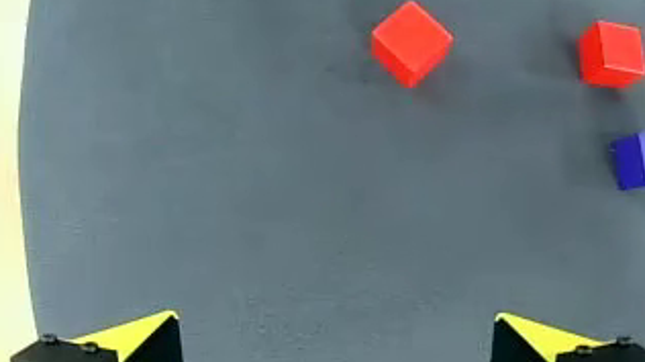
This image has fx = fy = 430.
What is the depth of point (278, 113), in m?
0.238
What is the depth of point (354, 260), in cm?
22.3
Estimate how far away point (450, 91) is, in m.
0.233
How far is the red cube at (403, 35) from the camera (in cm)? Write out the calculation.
Physical size ≈ 3.4 cm
Endpoints: (387, 19), (433, 66)
Size in the image = √((433 - 387)² + (66 - 19)²) = 66 px
Distance = focal length · physical size / size in the image = 430 · 3.4 / 66 = 22.2 cm
